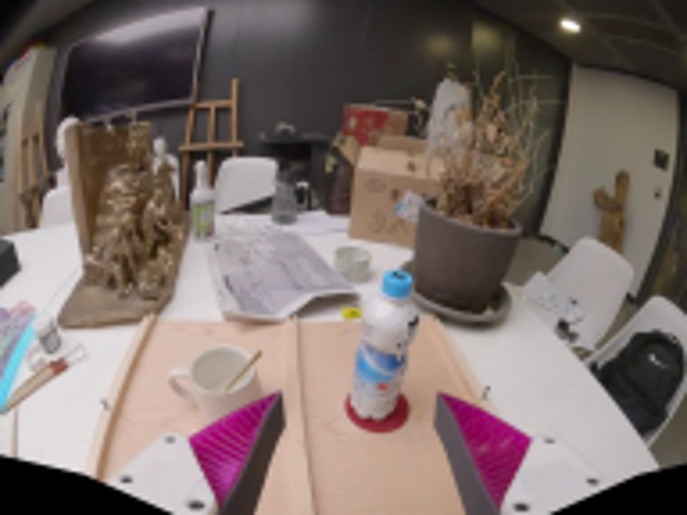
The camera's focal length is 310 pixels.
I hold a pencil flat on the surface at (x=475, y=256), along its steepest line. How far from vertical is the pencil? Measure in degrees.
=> About 3°
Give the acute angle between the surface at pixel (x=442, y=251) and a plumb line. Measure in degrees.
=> About 6°
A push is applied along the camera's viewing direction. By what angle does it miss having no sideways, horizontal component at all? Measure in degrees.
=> About 65°
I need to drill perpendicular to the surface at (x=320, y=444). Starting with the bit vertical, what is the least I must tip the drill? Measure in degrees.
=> About 2°
